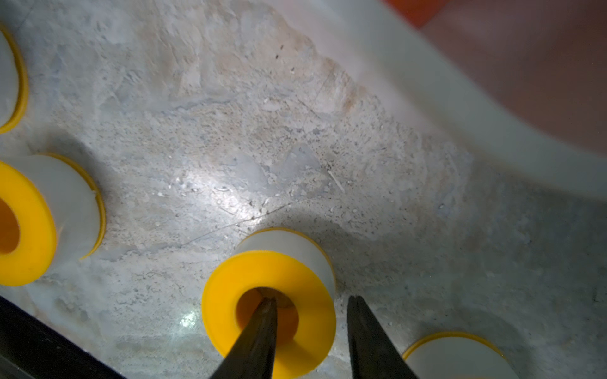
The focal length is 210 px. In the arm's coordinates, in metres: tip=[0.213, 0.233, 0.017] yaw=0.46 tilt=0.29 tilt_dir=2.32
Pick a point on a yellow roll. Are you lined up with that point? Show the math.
Yellow roll: at (279, 265)
Spot straight below the gripper: (308, 308)
Offset right in the image ~ -0.010 m
Offset up in the image ~ 0.024 m
Image right, in the arm's axes = (cos(yaw), sin(yaw)) = (cos(0.46), sin(0.46)) = (0.896, 0.444)
Image up, in the arm's axes = (-sin(yaw), cos(yaw)) = (-0.444, 0.896)
Move = offset right * image right + offset up * image up = -0.010 * (0.896, 0.444) + 0.024 * (-0.444, 0.896) = (-0.020, 0.017) m
Goal = tip + move = (0.213, 0.233) + (-0.020, 0.017) = (0.193, 0.250) m
Length of the move = sqrt((-0.020)**2 + 0.017**2) = 0.026 m
Lined up (within 0.02 m)? 0.026 >= 0.02, so no
